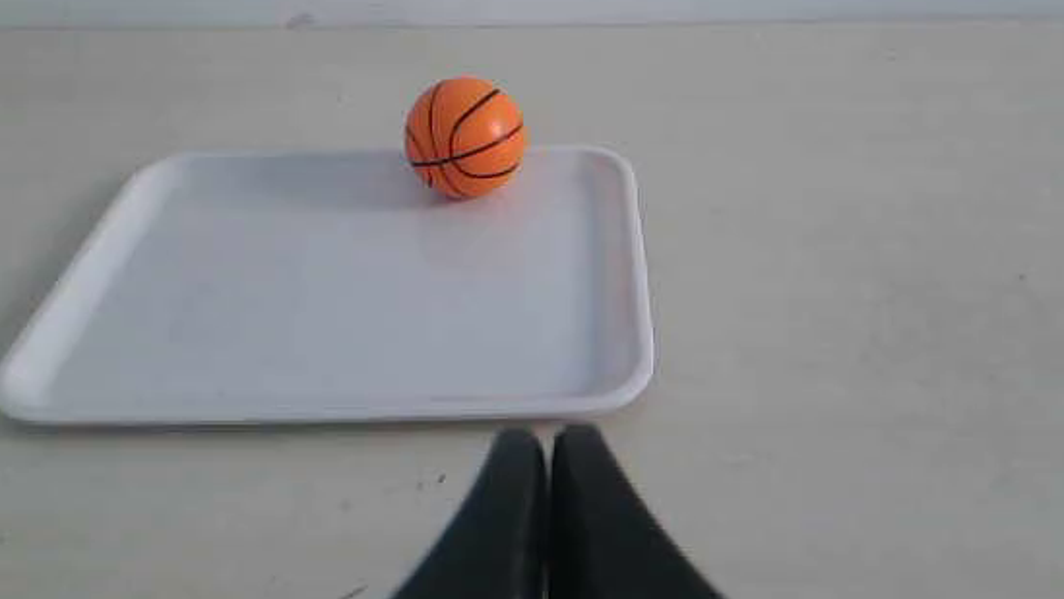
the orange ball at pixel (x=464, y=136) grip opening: 5.8 cm
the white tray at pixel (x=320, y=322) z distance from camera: 41.1 cm
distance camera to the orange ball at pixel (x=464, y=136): 44.7 cm
